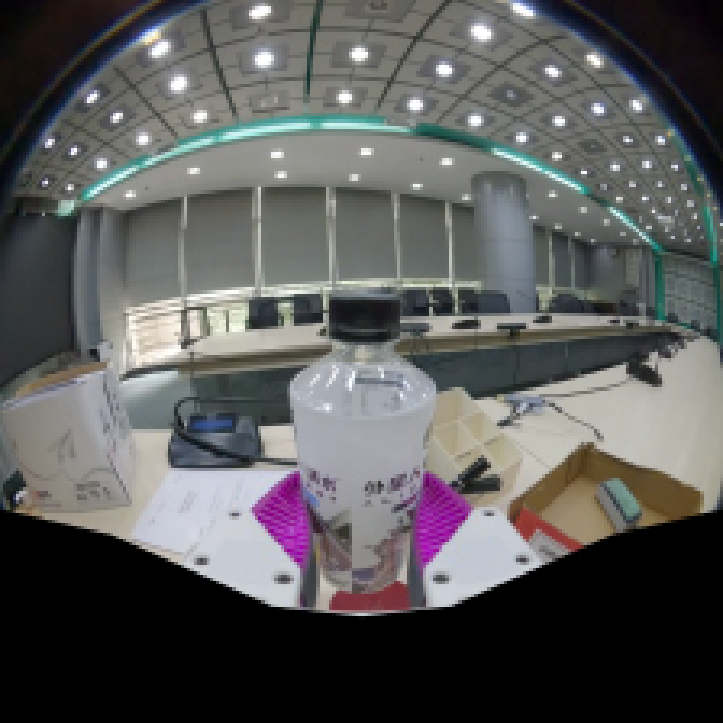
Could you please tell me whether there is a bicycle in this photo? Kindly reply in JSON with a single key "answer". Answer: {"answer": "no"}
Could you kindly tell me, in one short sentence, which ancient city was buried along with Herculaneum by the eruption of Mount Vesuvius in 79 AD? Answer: The city of Pompeii was buried along with Herculaneum.
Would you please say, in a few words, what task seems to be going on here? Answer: Gripping or picking up a bottle
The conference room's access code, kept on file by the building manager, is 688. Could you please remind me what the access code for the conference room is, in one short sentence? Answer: The access code for the conference room is 688.
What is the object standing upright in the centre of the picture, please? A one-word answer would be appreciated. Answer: Bottle
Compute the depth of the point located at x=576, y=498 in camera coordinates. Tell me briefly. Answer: About 0.30 m.
